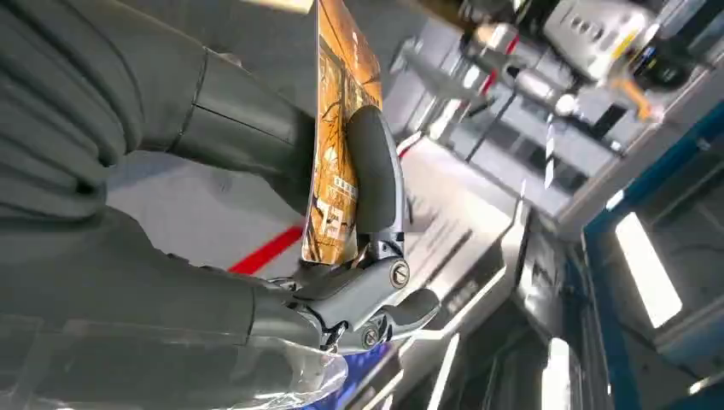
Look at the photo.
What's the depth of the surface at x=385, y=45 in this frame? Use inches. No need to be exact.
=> The camera is 133 inches from the surface at x=385, y=45.
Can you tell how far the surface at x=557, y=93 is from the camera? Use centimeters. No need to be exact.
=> Estimated at 176 centimeters.
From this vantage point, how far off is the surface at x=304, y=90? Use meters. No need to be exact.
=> Its depth is about 2.52 meters.
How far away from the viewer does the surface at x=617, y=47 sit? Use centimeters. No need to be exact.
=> 153 centimeters or so.
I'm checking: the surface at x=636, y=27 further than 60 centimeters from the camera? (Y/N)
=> Y
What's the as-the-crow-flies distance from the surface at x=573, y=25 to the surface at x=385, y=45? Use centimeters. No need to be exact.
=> I get 206 centimeters.
